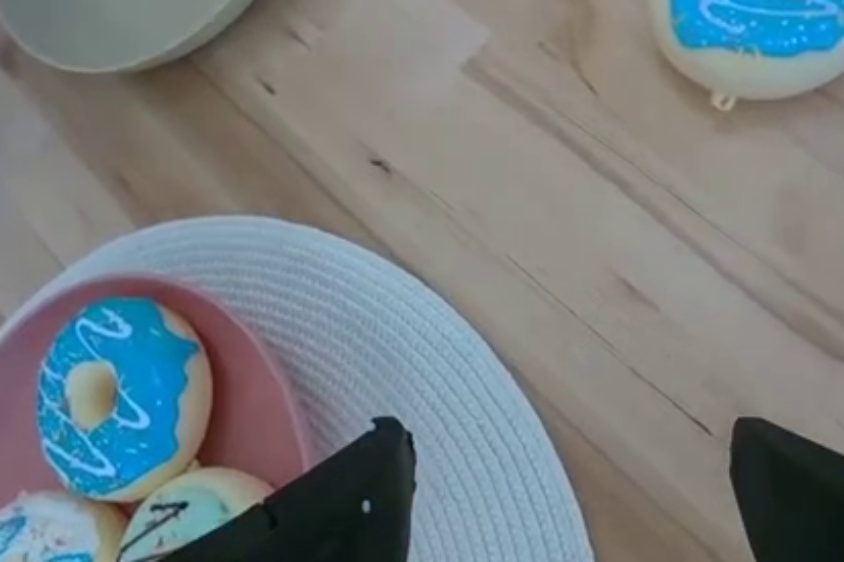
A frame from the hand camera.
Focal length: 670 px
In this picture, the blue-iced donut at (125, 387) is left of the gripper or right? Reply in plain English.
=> The blue-iced donut at (125, 387) is positioned to the gripper's left.
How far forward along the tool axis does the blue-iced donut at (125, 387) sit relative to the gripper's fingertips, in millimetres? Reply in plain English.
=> Depth-wise, along the approach, the blue-iced donut at (125, 387) lies in front of the fingers by 138 mm.
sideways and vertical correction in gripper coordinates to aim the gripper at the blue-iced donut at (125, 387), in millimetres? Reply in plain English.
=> To center the blue-iced donut at (125, 387) on the tool axis, the gripper moves 161 mm left and 55 mm down.
